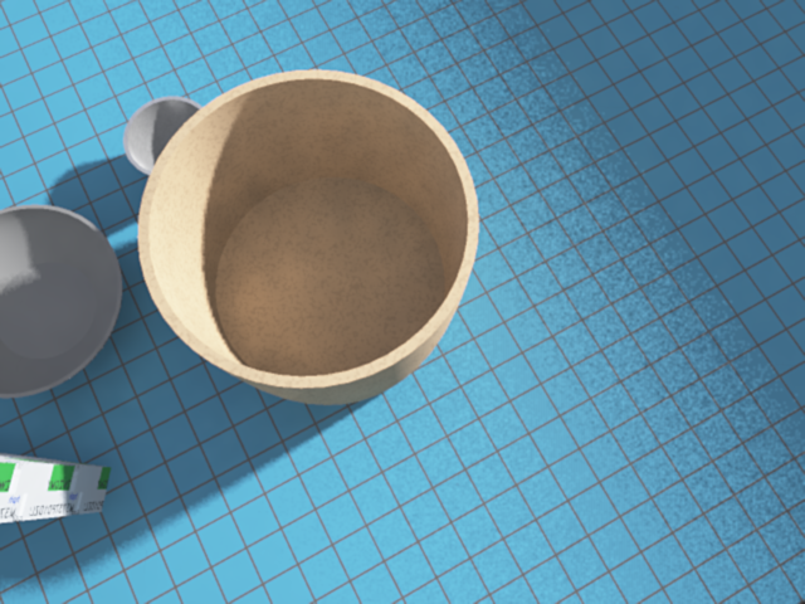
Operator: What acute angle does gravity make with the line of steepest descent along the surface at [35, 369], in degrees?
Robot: 50
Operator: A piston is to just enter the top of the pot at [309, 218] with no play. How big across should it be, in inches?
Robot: 6
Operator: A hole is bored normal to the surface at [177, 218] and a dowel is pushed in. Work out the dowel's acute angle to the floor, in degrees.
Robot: 1
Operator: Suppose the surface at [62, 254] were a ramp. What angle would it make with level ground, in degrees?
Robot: 38
